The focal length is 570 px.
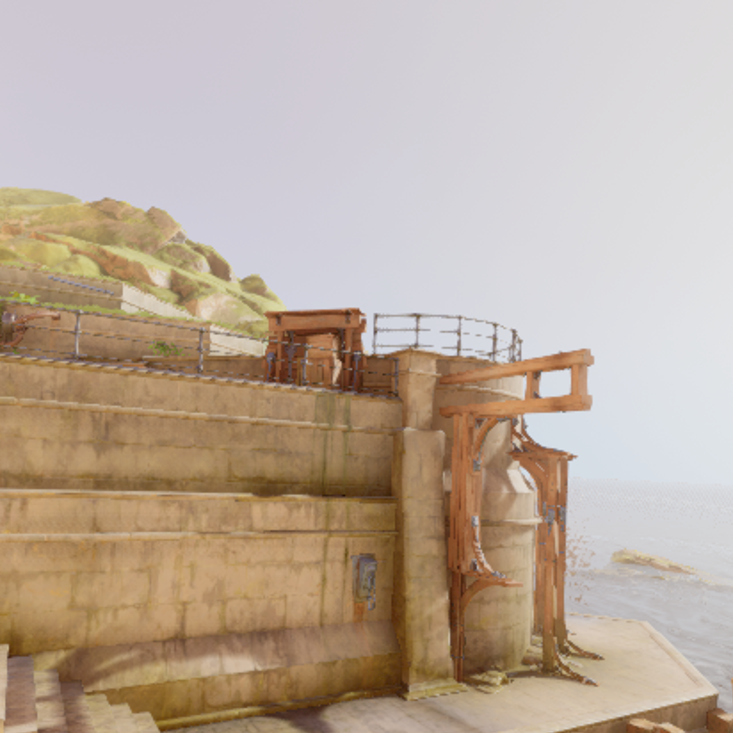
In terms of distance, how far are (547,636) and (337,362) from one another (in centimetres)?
783

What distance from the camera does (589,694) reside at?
11.6 m

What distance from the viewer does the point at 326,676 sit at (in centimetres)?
1006

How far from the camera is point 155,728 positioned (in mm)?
7752

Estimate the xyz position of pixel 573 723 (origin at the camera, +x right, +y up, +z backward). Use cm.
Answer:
(370, -644, -1004)

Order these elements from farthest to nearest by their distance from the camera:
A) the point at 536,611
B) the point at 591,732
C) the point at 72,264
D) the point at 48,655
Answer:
1. the point at 72,264
2. the point at 536,611
3. the point at 591,732
4. the point at 48,655

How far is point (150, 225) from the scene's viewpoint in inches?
1158

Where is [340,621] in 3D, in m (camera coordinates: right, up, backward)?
(-0.52, -5.10, -10.82)

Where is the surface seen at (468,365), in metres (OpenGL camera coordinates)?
(2.28, -0.07, -13.56)

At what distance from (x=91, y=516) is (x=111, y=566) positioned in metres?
0.90

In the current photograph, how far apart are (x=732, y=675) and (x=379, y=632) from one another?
17187mm

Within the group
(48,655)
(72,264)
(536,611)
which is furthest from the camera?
(72,264)

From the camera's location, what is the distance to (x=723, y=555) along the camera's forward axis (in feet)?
184

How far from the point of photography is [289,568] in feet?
34.0

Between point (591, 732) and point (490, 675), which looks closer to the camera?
point (591, 732)

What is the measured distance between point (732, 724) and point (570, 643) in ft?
11.2

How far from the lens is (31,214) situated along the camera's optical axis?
2752 cm

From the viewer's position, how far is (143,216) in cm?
2954

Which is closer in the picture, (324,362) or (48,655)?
(48,655)

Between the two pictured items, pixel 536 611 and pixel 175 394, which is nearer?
pixel 175 394

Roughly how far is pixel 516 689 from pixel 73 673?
341 inches

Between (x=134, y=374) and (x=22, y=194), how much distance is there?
29.7 metres

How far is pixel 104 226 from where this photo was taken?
93.5 feet
